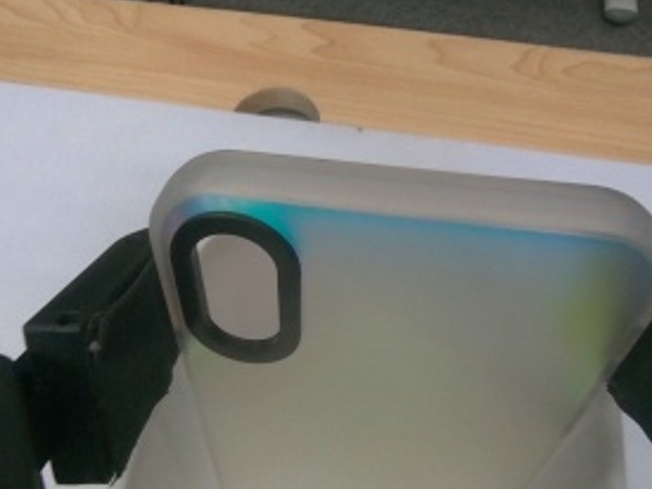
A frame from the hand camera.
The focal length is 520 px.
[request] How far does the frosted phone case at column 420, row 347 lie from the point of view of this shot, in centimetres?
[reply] 7.8 centimetres, roughly.
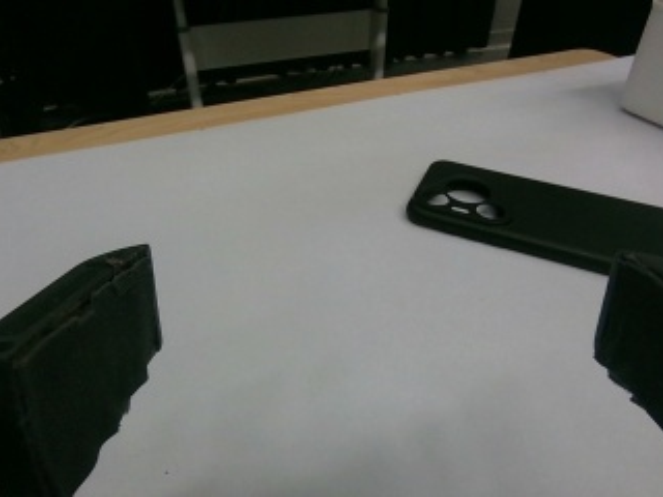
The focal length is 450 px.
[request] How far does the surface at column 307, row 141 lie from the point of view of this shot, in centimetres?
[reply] 37.7 centimetres, roughly.
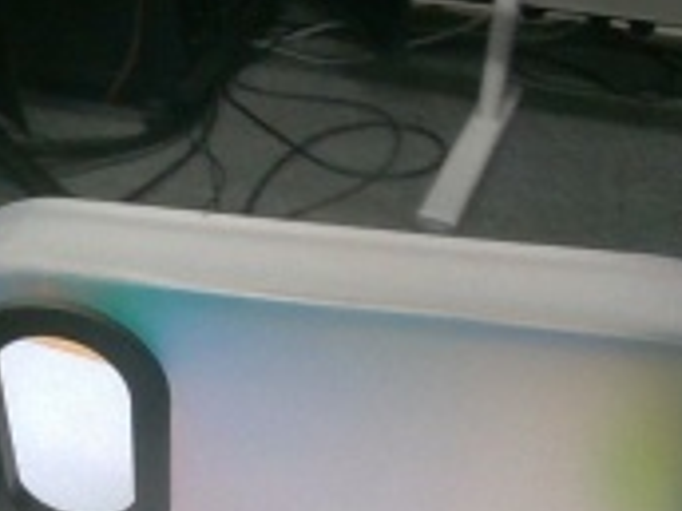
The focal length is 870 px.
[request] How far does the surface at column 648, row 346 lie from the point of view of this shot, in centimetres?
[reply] 6.6 centimetres, roughly.
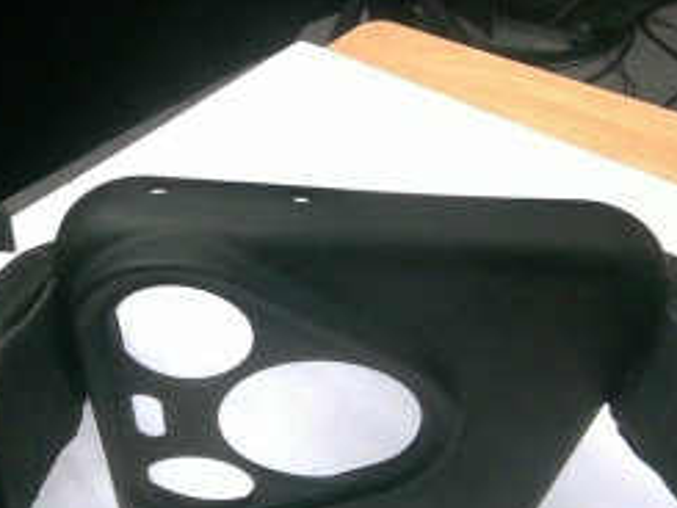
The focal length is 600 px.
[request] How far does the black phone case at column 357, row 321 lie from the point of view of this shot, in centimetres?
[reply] 7.6 centimetres, roughly.
